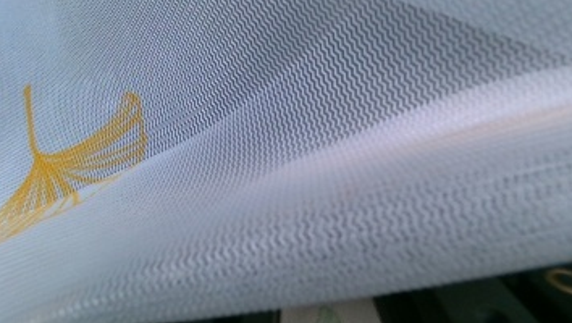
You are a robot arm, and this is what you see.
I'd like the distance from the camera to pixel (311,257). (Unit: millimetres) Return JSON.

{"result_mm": 65}

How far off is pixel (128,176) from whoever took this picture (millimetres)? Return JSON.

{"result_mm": 112}

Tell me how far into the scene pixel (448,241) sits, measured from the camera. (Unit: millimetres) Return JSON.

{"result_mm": 63}

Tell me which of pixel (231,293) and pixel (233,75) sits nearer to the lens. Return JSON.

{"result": "pixel (231,293)"}

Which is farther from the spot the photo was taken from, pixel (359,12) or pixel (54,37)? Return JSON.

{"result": "pixel (54,37)"}

